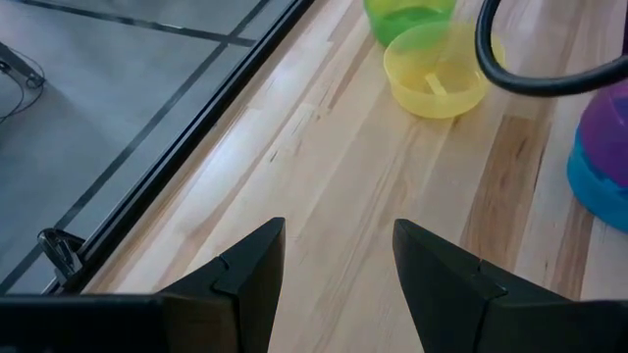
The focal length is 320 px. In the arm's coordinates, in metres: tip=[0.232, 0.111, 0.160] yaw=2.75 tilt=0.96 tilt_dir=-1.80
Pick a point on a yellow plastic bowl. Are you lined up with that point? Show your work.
Yellow plastic bowl: pixel (439, 82)
Spot straight below the gripper: (380, 325)
Offset right in the image ~ 0.097 m
Offset up in the image ~ 0.252 m
Image right, in the arm's axes = (cos(yaw), sin(yaw)) = (cos(2.75), sin(2.75)) = (-0.924, 0.382)
Image up, in the arm's axes = (-sin(yaw), cos(yaw)) = (-0.382, -0.924)
Move = offset right * image right + offset up * image up = 0.097 * (-0.924, 0.382) + 0.252 * (-0.382, -0.924) = (-0.186, -0.196) m
Target = tip + move = (0.232, 0.111) + (-0.186, -0.196) = (0.046, -0.085) m
Length of the move = sqrt((-0.186)**2 + (-0.196)**2) = 0.270 m
Lined up (within 0.02 m)? 0.270 >= 0.02, so no
